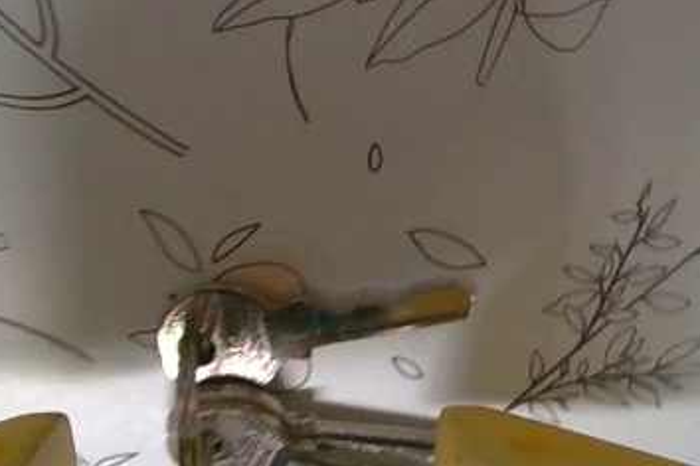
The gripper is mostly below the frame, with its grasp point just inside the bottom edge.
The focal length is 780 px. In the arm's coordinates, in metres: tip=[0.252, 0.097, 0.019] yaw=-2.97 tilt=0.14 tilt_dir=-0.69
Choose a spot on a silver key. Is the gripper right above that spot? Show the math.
Silver key: pixel (256, 338)
Going straight down, the gripper lands at: (262, 395)
Offset right in the picture ≈ 0.000 m
Offset up in the picture ≈ 0.009 m
Picture right, in the arm's axes = (cos(yaw), sin(yaw)) = (cos(-2.97), sin(-2.97)) = (-0.985, -0.171)
Picture up, in the arm's axes = (-sin(yaw), cos(yaw)) = (0.171, -0.985)
Move = offset right × picture right + offset up × picture up = 0.000 × (-0.985, -0.171) + 0.009 × (0.171, -0.985) = (0.002, -0.009) m
Goal = tip + move = (0.252, 0.097) + (0.002, -0.009) = (0.254, 0.088) m
Length of the move = √(0.002² + (-0.009)²) = 0.009 m
Lined up (within 0.02 m)? 0.009 < 0.02, so yes
